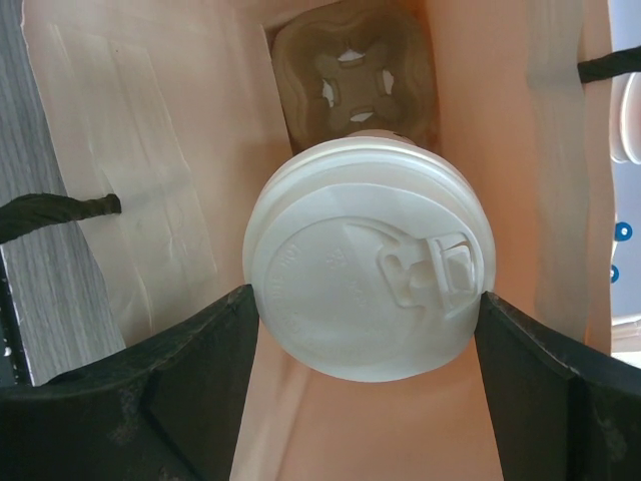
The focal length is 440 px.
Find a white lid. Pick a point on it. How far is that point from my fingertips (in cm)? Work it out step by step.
Where the fingertips would meet: at (366, 298), depth ~ 14.9 cm
White lid: at (370, 251), depth ~ 13.1 cm
Ahead = object depth - fingertip depth = 13.1 - 14.9 = -1.8 cm
Right of the fingertips ~ 0.1 cm
Down from the fingertips ~ -1.7 cm
Distance = sqrt(ahead**2 + right**2 + down**2) = sqrt((-1.8)**2 + 0.1**2 + (-1.7)**2) = 2.5 cm
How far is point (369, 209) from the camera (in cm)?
12.6
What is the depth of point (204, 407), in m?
0.100
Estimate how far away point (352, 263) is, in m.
0.133
